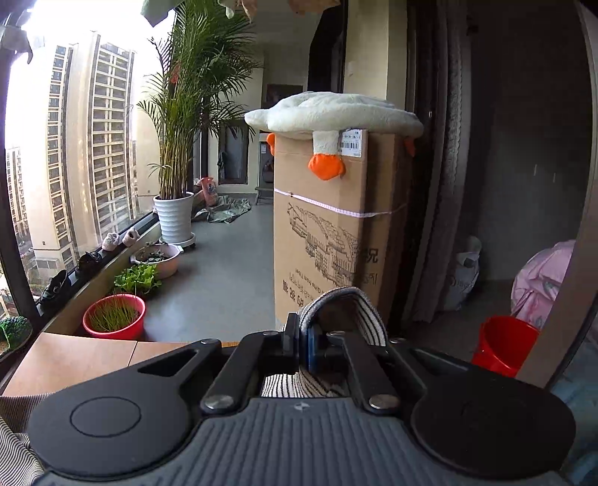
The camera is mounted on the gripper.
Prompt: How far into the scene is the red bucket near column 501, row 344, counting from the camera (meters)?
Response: 0.814 m

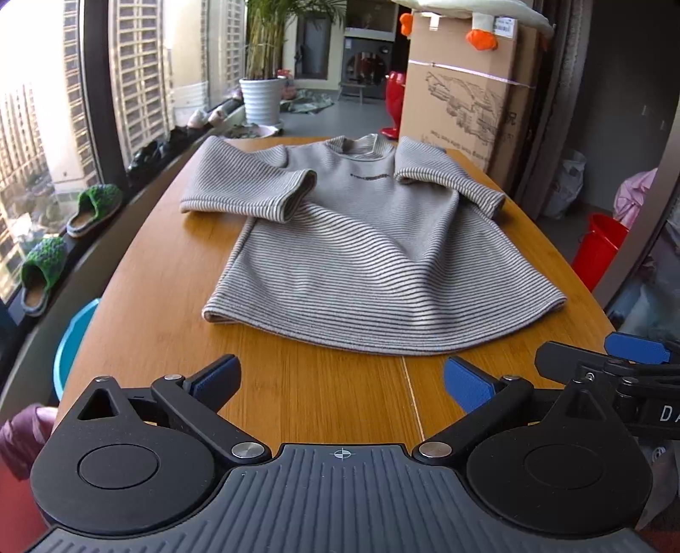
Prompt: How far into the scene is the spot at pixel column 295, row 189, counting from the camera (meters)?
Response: 0.314 m

